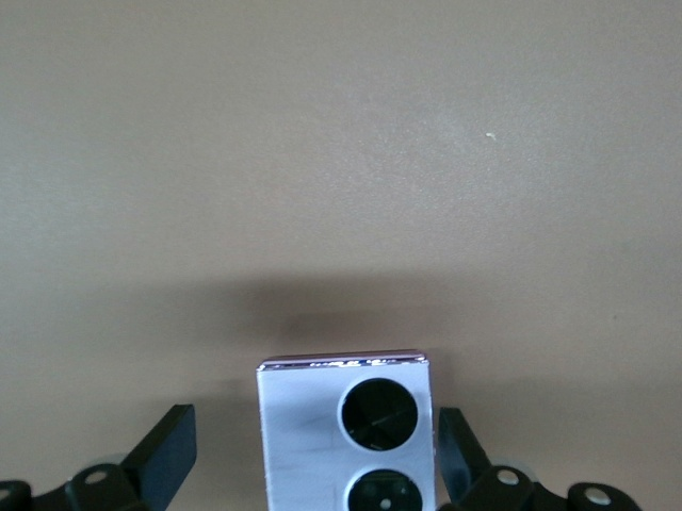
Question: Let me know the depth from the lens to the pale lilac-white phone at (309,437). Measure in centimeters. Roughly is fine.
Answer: The pale lilac-white phone at (309,437) sits about 17 centimeters away.

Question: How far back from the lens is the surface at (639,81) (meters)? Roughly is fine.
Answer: The surface at (639,81) sits about 0.17 meters away.

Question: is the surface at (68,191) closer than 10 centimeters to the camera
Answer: no

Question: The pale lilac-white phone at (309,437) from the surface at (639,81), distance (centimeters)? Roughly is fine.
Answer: ~20 centimeters

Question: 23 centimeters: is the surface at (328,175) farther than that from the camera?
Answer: no

